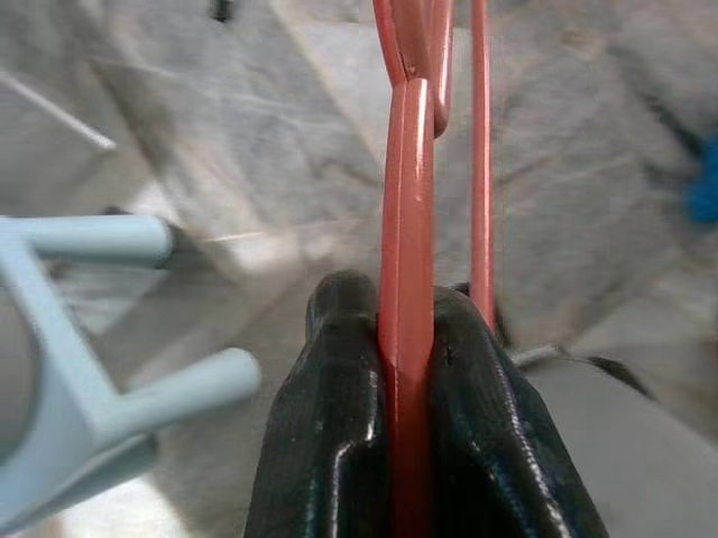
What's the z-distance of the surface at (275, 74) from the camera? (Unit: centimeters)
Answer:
About 71.1 centimeters.
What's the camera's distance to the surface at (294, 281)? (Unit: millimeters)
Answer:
About 703 millimeters.
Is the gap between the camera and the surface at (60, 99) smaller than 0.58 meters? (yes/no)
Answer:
No.
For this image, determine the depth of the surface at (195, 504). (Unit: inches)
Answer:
About 31.0 inches.
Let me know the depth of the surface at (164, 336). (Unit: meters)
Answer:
About 0.795 meters.
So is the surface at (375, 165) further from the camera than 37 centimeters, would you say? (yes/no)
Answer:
Yes.
